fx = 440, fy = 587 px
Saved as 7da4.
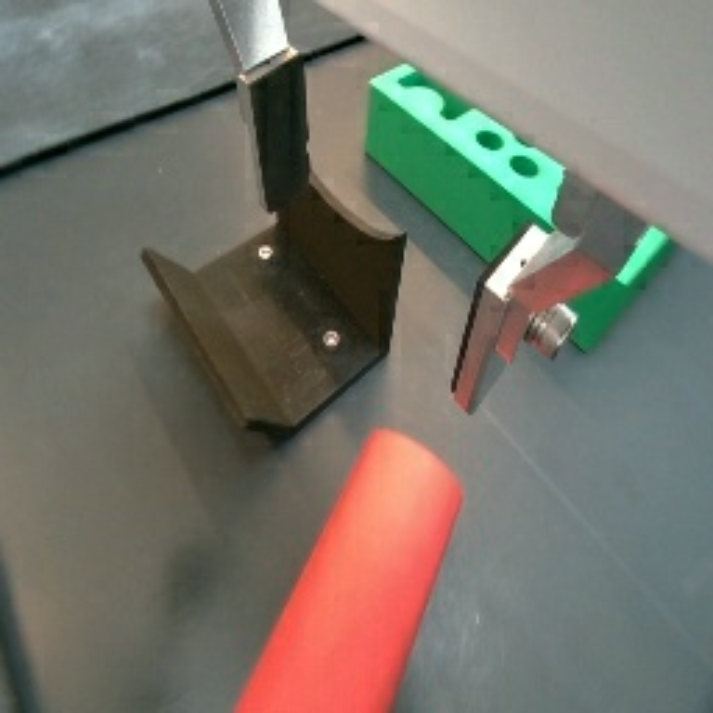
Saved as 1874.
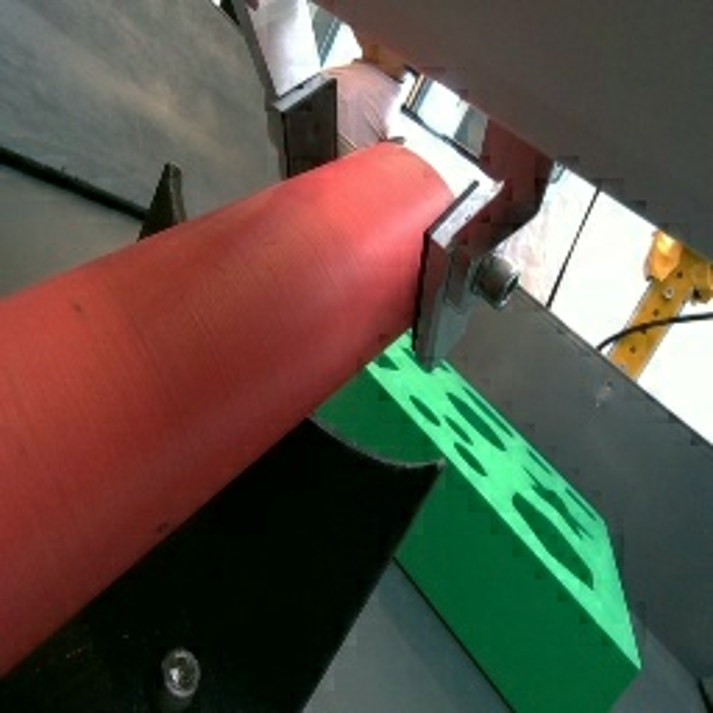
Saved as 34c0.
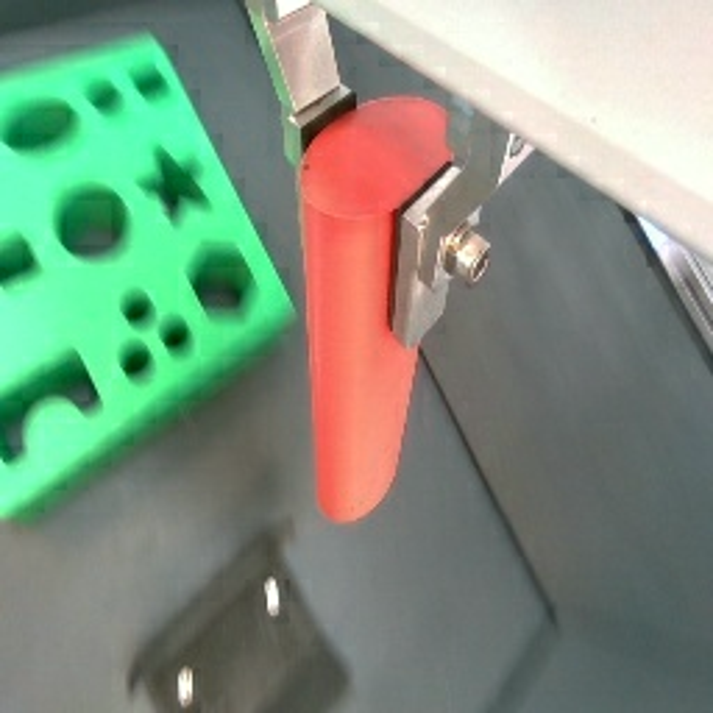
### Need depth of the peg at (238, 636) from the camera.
33.4 centimeters

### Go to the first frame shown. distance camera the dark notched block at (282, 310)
28.9 centimeters

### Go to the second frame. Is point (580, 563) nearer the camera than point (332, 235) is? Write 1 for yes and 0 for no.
0

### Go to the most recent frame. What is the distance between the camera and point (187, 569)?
33.9 centimeters

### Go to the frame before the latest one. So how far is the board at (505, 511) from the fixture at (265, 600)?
13.2 centimeters

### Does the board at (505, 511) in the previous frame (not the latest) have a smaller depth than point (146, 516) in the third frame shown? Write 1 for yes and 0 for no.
1

